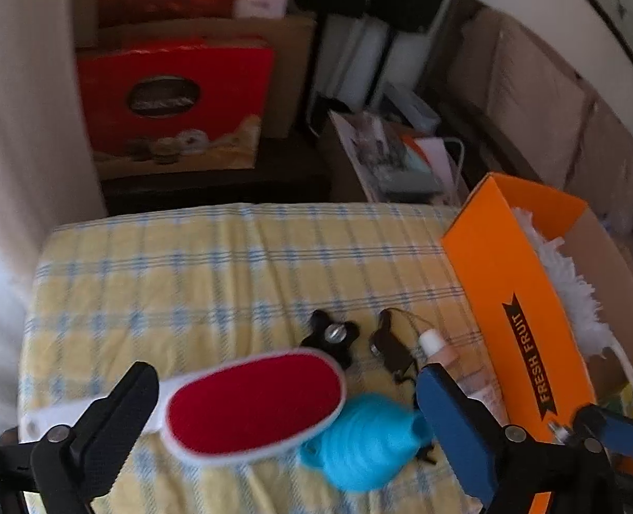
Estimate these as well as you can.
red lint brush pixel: <254, 417>
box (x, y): <519, 325>
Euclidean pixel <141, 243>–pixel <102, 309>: 6.1 cm
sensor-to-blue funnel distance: 14.3 cm
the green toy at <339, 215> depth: Can't see any green toy
